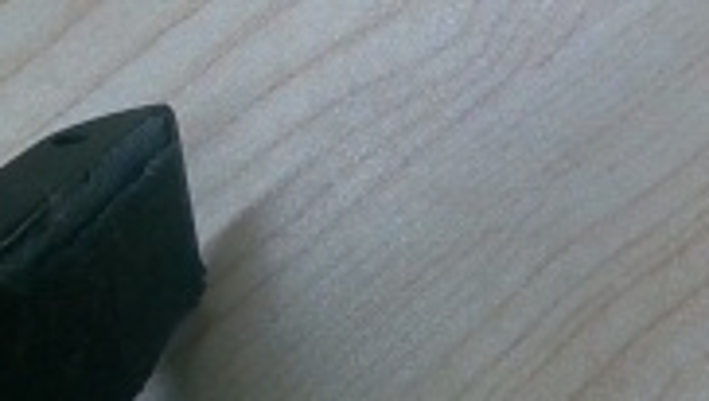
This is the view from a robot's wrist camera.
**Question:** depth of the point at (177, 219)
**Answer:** 0.087 m

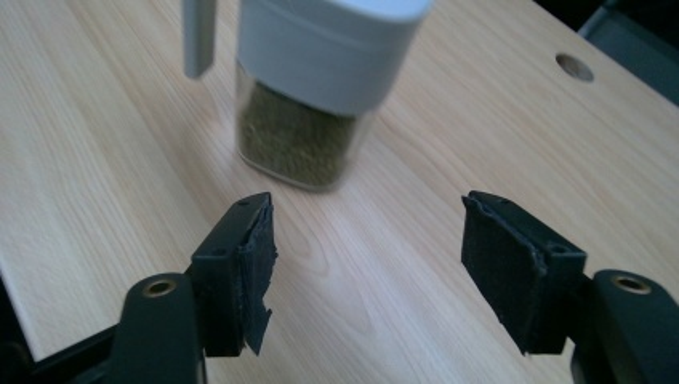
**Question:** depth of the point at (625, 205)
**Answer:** 0.285 m

